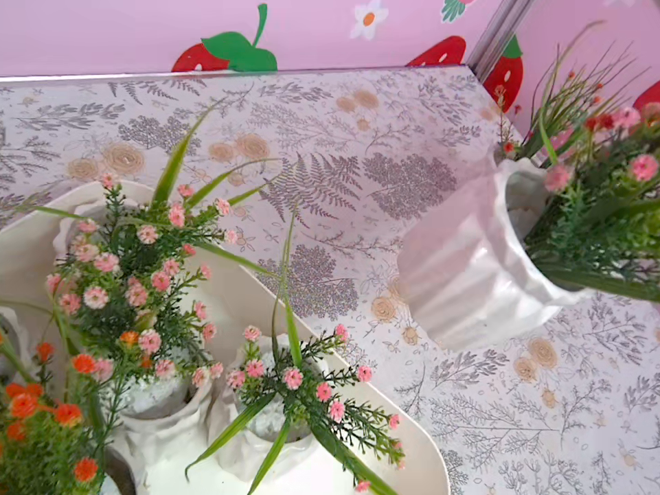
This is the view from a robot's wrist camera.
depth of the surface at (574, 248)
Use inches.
10

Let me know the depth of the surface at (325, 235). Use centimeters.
52

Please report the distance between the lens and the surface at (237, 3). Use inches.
24

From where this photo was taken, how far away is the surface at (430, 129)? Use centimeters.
70

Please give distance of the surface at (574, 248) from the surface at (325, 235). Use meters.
0.31

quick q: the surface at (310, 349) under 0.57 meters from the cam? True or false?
True

